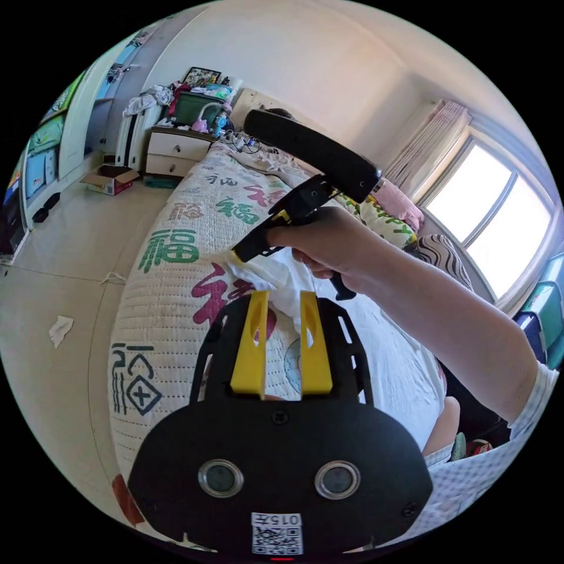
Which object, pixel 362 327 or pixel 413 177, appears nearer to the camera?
pixel 362 327

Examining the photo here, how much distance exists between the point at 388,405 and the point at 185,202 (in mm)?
571

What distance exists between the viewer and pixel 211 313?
178 millimetres

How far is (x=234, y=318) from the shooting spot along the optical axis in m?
0.09

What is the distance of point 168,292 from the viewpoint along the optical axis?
166 mm

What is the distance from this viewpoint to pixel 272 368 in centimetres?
17.4

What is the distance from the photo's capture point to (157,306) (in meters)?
0.15

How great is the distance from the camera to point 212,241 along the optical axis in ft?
0.85

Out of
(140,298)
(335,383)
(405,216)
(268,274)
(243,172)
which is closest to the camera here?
(335,383)

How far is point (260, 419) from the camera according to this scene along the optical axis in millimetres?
44

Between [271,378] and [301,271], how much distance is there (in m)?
0.20

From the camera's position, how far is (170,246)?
0.21 metres

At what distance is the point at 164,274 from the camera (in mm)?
177

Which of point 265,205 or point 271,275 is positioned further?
point 265,205

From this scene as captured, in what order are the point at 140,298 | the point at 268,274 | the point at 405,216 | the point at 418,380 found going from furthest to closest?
the point at 405,216, the point at 418,380, the point at 268,274, the point at 140,298

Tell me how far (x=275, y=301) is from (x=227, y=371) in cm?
17.3

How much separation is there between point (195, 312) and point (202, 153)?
1.38 meters

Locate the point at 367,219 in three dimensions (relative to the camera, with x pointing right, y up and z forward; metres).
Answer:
(0.724, 0.584, 1.249)

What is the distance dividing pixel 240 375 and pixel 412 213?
1803 mm

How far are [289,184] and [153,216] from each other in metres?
0.86

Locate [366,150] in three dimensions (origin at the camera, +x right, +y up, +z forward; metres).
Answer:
(1.092, 1.797, 1.542)

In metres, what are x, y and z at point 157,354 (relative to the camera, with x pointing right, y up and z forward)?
(-0.120, -0.064, 0.121)

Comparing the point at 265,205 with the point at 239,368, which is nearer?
the point at 239,368
